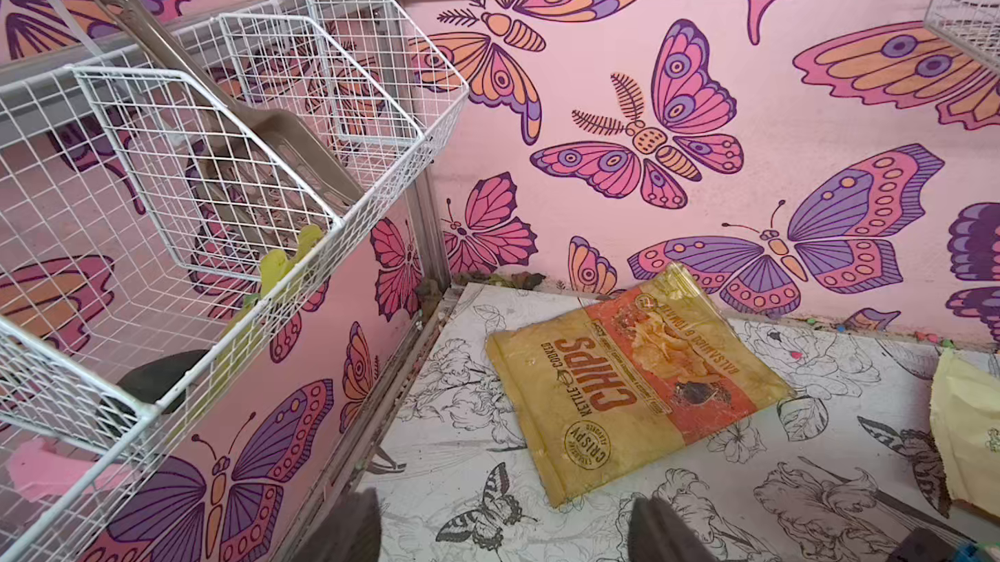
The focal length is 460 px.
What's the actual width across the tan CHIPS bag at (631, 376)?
Roughly 27.7 cm.
